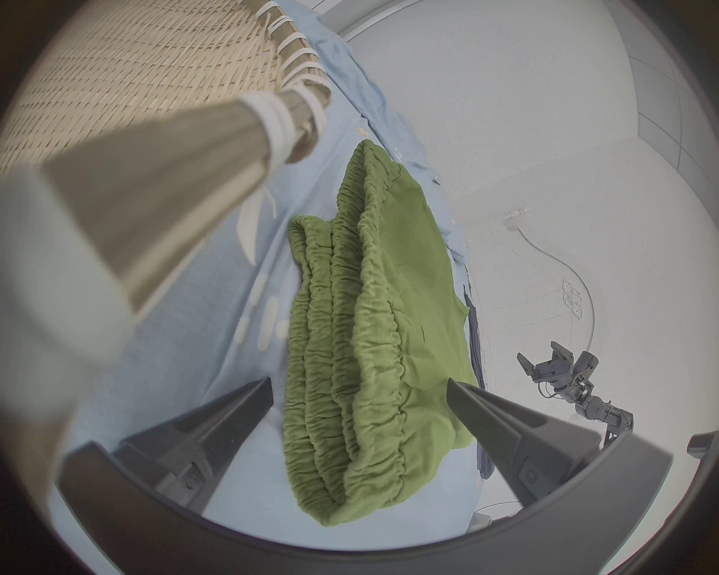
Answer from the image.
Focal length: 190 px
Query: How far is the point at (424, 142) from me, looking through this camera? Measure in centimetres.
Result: Its depth is about 122 centimetres.
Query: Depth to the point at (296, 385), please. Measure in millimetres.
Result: Maybe 83 millimetres.
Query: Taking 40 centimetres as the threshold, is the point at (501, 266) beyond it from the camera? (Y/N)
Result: Y
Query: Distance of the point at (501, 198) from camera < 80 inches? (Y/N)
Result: Y
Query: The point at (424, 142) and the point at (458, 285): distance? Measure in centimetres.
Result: 122 centimetres or so.
